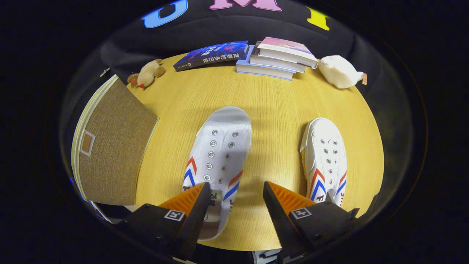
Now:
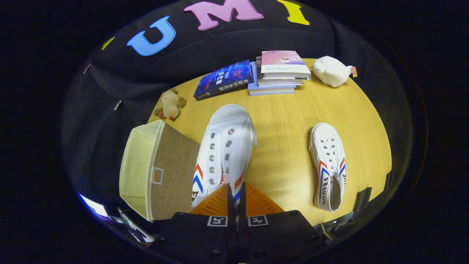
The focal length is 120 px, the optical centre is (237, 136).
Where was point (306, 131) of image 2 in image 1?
[299, 125]
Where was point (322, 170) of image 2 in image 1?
[317, 183]
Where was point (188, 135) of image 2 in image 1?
[149, 104]
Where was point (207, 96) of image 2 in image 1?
[188, 68]
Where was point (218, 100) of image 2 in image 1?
[199, 72]
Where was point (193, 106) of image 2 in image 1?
[169, 76]
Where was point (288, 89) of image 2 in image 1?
[286, 74]
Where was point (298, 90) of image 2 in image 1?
[297, 78]
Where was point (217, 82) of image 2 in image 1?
[203, 53]
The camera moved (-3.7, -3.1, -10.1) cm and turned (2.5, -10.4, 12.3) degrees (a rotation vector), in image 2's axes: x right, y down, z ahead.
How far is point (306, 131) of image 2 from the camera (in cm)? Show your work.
Same point in image 1: (299, 125)
Lens distortion: too large to triangulate
Depth ≈ 29.5 cm
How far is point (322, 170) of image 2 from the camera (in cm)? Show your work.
Same point in image 1: (317, 183)
Lens distortion: too large to triangulate
Depth ≈ 19.9 cm
